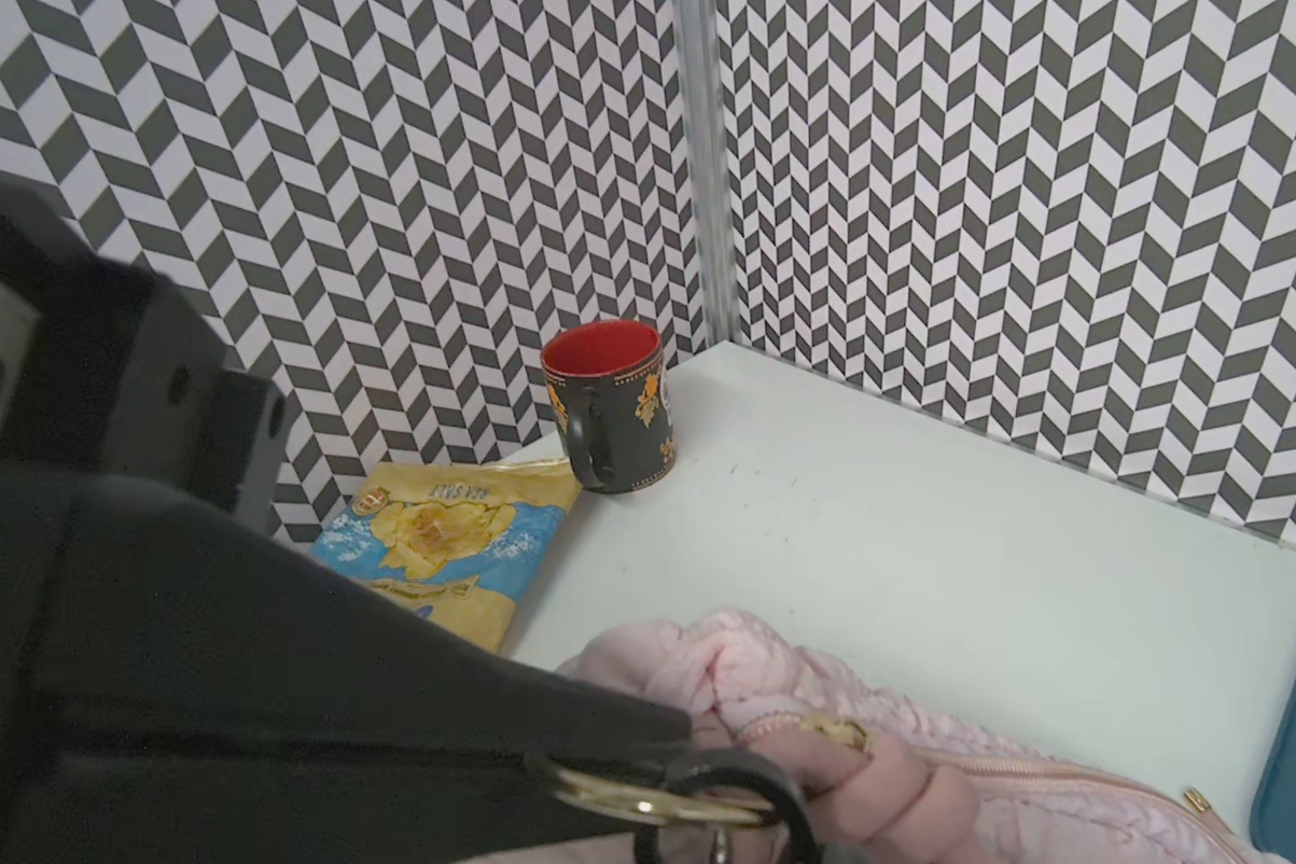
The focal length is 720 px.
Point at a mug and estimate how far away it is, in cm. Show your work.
Position in the image: (612, 410)
Edge pixels: (556, 413), (664, 400)
Apparent span = √((664 − 556)² + (413 − 400)²) = 109 px
Physical span ≈ 8.9 cm
Distance = focal length × physical span / apparent span = 720 × 8.9 / 109 = 58.8 cm
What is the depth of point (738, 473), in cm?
63.7
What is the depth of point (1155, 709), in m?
0.425
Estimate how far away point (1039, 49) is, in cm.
50.0
